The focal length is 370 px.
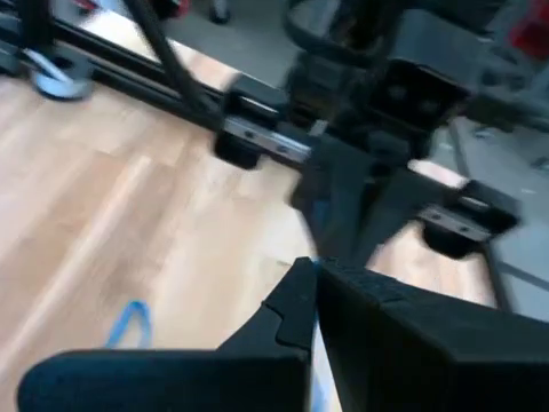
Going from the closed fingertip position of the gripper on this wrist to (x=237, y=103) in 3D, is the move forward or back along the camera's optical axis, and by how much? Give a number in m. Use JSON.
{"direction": "forward", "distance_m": 0.095}

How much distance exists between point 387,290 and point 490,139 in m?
3.34

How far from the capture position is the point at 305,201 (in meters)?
0.22

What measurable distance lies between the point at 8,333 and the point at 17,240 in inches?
3.43

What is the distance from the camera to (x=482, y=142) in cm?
280.4

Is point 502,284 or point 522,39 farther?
point 522,39

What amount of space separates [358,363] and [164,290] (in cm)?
32.5

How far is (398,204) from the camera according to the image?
0.19m

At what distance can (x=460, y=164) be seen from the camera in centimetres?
243.9

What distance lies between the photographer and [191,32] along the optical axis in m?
2.22

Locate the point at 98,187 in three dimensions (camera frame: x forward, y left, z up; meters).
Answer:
(0.407, 0.193, 0.021)

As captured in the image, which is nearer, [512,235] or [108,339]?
[108,339]

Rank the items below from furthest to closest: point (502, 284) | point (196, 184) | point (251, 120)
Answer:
point (502, 284) → point (196, 184) → point (251, 120)

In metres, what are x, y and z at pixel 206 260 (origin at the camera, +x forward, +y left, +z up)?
(0.401, 0.074, -0.059)

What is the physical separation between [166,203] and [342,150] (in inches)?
11.20

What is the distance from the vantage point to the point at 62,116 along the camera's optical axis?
448 millimetres

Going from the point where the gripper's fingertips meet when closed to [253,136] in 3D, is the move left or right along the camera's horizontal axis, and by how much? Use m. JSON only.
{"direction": "left", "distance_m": 0.023}

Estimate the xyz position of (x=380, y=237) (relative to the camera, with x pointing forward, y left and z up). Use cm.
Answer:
(18.7, -5.3, -1.6)

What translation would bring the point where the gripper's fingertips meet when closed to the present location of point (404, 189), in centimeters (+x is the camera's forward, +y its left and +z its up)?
(8.7, -5.8, 2.8)

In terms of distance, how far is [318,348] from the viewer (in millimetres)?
386

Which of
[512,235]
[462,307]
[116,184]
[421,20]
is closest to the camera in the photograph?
[462,307]

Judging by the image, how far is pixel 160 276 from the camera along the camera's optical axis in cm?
37.0

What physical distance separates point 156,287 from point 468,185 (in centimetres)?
28.6

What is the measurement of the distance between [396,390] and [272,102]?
169 mm

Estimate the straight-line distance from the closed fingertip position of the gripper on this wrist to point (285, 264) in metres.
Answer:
0.33

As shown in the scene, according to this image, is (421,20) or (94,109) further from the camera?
(94,109)

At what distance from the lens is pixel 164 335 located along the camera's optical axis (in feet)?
1.10
